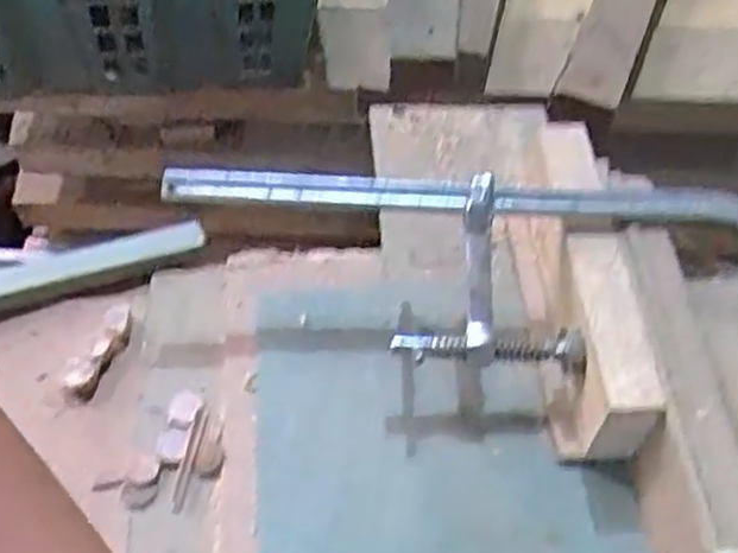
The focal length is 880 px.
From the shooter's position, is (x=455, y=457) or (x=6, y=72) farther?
(x=6, y=72)

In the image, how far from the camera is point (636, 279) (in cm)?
48.7

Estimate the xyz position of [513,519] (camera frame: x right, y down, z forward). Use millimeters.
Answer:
(80, 133, 479)

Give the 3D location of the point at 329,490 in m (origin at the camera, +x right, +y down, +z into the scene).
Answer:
(-0.022, 0.120, 0.495)

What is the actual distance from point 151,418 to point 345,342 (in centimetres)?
12.2

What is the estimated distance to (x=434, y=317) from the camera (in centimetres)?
54.3

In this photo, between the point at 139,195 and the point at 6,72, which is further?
the point at 139,195

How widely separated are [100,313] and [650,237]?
33.7 cm

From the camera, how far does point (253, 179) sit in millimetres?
496

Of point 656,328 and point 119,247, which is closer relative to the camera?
point 656,328

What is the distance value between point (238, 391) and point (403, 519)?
124 mm

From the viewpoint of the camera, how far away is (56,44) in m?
0.79

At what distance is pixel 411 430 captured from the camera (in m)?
0.51

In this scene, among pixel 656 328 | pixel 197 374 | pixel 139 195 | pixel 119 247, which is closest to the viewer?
pixel 656 328

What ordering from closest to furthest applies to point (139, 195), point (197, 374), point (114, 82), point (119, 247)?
1. point (197, 374)
2. point (119, 247)
3. point (114, 82)
4. point (139, 195)

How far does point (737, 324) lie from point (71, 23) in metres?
0.60

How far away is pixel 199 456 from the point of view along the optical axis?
19.83 inches

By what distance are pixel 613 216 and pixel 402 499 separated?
8.19 inches

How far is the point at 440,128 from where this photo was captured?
653 millimetres

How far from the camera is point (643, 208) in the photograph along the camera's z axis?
51.8 centimetres

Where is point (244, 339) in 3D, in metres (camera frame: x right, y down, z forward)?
(-0.077, 0.039, 0.549)

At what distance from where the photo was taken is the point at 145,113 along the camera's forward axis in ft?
2.92
